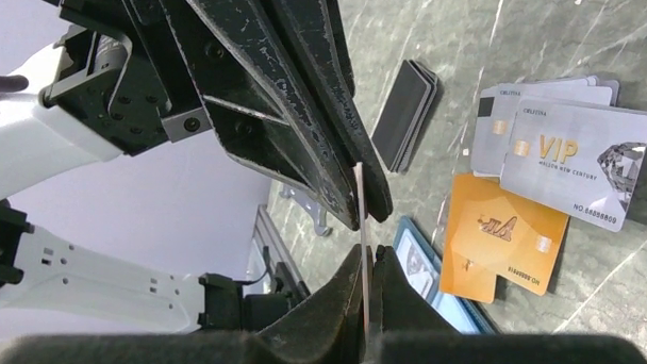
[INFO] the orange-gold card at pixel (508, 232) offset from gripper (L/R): Right by 7.7 cm.
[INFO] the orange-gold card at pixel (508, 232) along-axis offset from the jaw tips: 8.6 cm.
